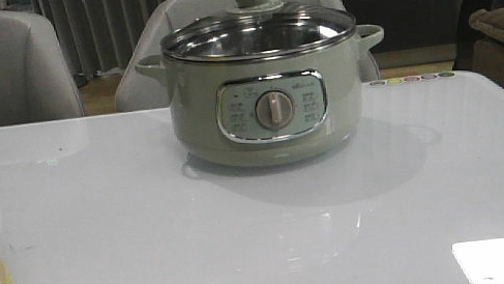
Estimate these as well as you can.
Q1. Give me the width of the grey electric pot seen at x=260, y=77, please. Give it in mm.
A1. The grey electric pot seen at x=260, y=77: about 257 millimetres.

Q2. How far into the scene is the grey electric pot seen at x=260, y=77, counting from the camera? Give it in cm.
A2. About 53.2 centimetres.

